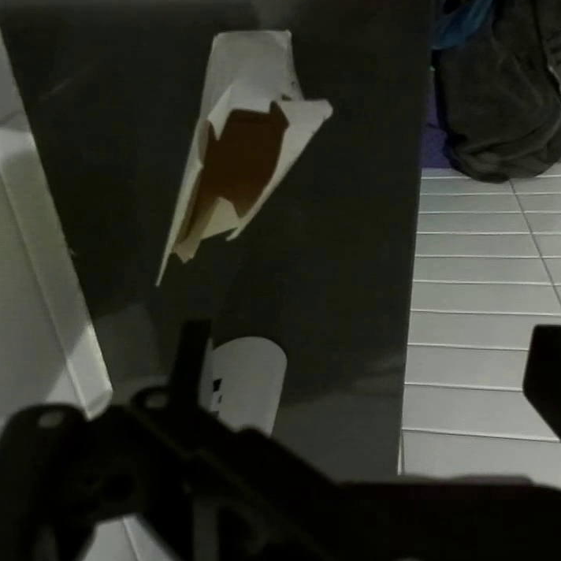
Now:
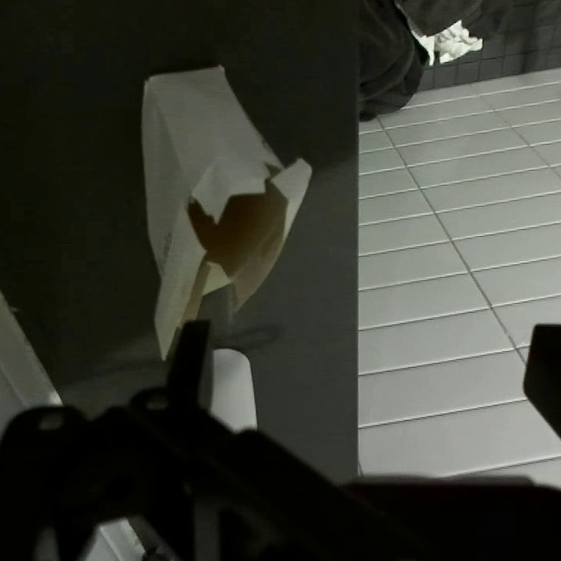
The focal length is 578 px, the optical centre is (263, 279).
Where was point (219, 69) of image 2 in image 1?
[285, 33]
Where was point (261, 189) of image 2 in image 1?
[265, 109]
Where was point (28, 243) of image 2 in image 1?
[93, 187]
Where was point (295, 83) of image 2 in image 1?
[362, 54]
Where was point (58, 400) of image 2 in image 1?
[99, 356]
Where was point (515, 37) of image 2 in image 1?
out of view
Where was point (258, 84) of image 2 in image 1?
[324, 52]
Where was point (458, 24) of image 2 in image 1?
out of view
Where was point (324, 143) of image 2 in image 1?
[386, 125]
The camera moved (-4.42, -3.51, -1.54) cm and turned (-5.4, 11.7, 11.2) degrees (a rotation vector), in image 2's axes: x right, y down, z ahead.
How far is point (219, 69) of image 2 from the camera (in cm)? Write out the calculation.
Same point in image 1: (285, 33)
Lens distortion: small
With the camera's turn undone = (285, 33) rotated by (5.4, -11.7, -11.2) degrees = (107, -28)
Parallax in x = 107 − 219 = -112 px
Pixels from centre = 107 − 263 = -156 px
Depth = (focal length × move right − pixels from centre × move ahead) / parallax = (578 × (-4.42) − (-156) × (-1.54)) / (-112) = (-2554.76 − 240.24) / (-112) = -2795 / (-112) = 25.0 cm
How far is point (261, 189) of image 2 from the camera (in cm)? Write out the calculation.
Same point in image 1: (265, 109)
Lens distortion: small
With the camera's turn undone = (265, 109) rotated by (5.4, -11.7, -11.2) degrees = (103, 58)
Parallax in x = 103 − 261 = -158 px
Pixels from centre = 103 − 263 = -160 px
Depth = (focal length × move right − pixels from centre × move ahead) / parallax = (578 × (-4.42) − (-160) × (-1.54)) / (-158) = (-2554.76 − 246.4) / (-158) = -2801.16 / (-158) = 17.7 cm
